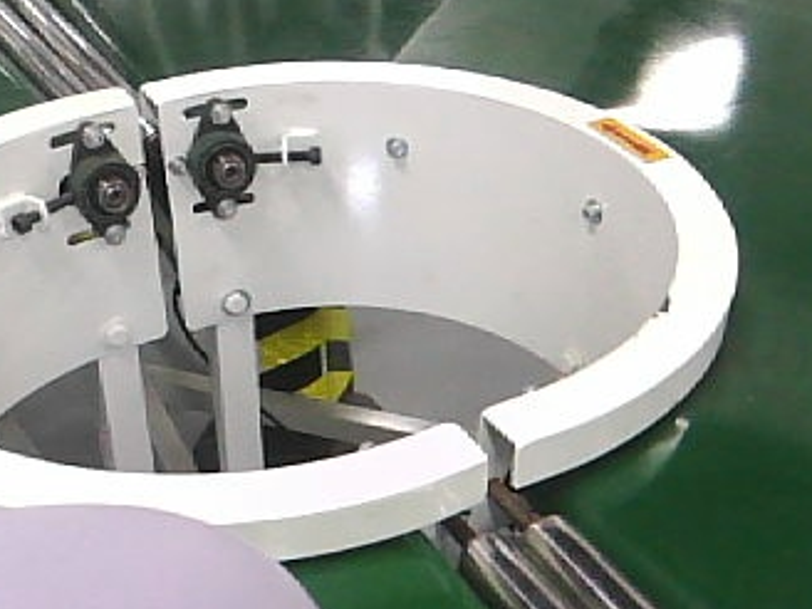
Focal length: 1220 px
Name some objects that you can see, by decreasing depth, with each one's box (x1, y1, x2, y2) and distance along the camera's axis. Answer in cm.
1. black valve: [183, 99, 322, 220], 104.5 cm
2. black valve: [10, 121, 141, 245], 100.5 cm

